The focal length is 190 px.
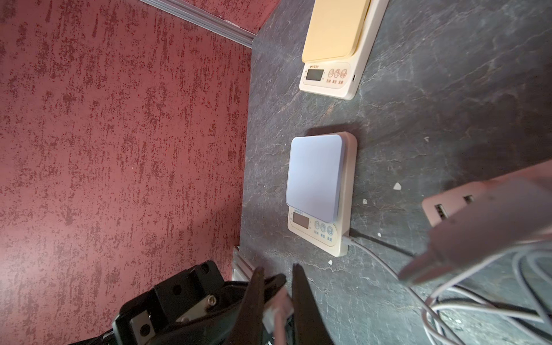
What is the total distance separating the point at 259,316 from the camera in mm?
66

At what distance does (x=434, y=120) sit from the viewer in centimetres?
21.1

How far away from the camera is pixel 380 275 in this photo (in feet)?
0.818

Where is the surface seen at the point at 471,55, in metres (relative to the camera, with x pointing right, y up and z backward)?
(0.195, 0.104, -0.189)

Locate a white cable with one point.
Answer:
(373, 256)

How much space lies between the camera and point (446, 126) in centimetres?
20.2

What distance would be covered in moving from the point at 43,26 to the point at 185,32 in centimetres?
33.0

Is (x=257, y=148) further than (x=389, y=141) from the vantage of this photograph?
Yes

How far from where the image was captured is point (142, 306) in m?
0.127

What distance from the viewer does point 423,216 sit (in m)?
0.213

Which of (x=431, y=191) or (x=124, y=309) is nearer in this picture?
(x=124, y=309)

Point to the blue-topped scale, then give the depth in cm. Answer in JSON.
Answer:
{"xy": [316, 179], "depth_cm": 31.5}

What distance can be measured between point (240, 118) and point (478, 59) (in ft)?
2.084

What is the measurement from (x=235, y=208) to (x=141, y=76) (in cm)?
48.3

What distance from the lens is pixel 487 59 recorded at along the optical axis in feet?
0.588

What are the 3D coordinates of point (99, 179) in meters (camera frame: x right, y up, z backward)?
(-0.463, -0.026, -0.517)

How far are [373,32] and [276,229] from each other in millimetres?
398

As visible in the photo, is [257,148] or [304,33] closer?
[304,33]

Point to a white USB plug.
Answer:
(276,310)

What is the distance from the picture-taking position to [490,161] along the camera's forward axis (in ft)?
0.568
